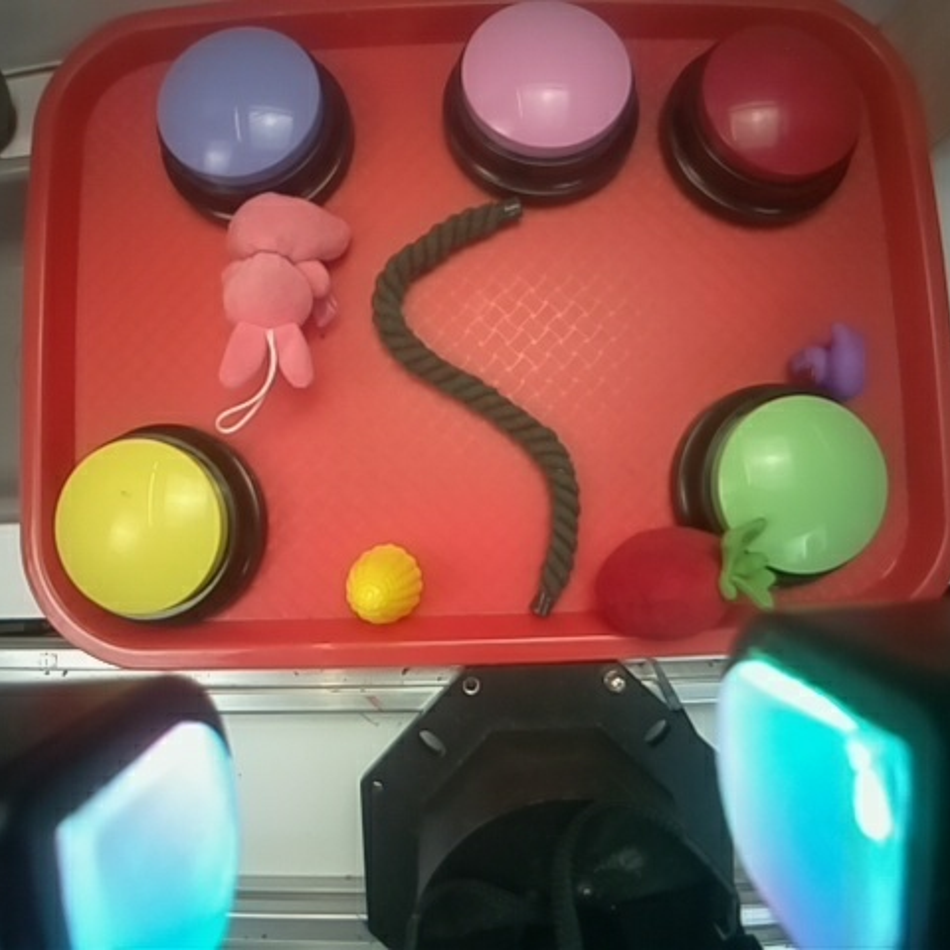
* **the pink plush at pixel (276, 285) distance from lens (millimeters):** 256
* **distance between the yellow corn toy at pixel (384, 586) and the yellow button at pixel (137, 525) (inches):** 4
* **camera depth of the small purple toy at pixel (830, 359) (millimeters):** 268
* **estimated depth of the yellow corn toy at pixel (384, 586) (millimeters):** 255
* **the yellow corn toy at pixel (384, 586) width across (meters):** 0.03
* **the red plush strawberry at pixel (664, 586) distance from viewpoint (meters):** 0.24
